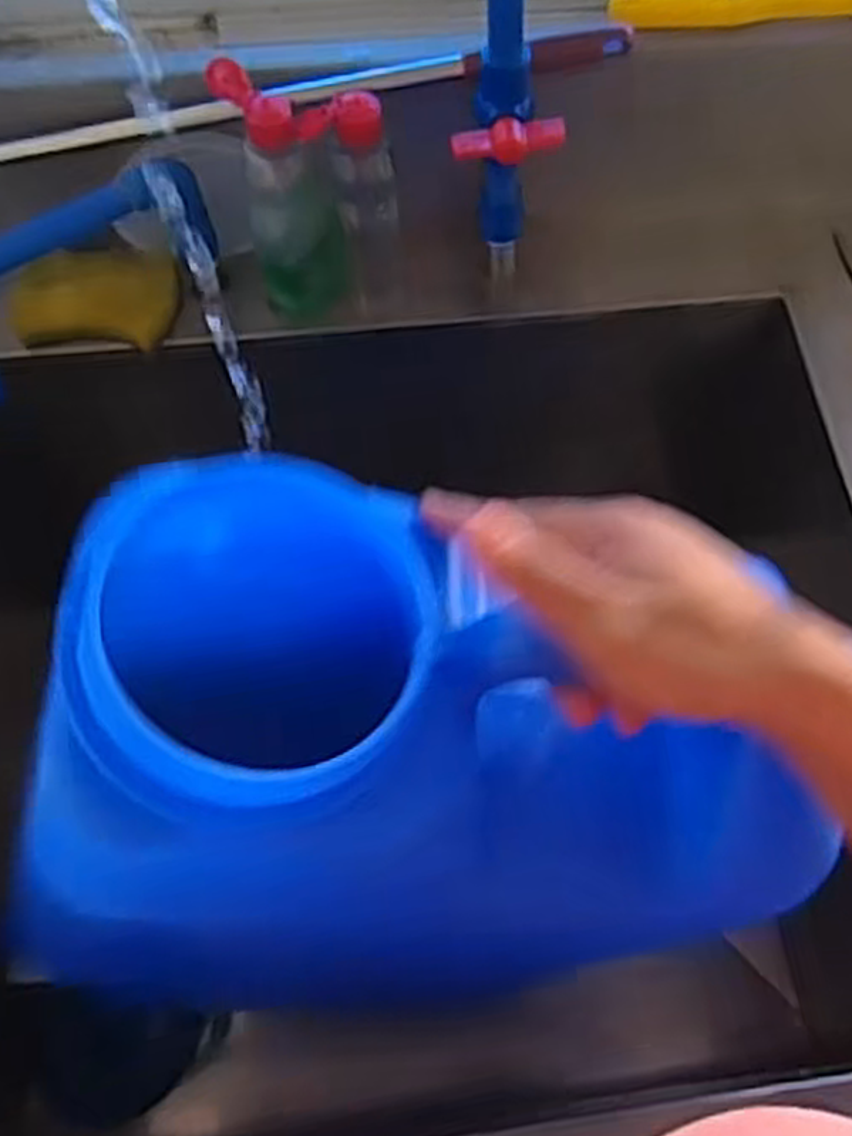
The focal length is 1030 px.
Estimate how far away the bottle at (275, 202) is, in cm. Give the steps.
Edge pixels: (229, 59), (306, 322)
True span ≈ 17.5 cm
Span in pixels = √((306 - 229)² + (322 - 59)²) = 274 px
Depth = focal length × true span / span in pixels = 1030 × 17.5 / 274 = 65.8 cm
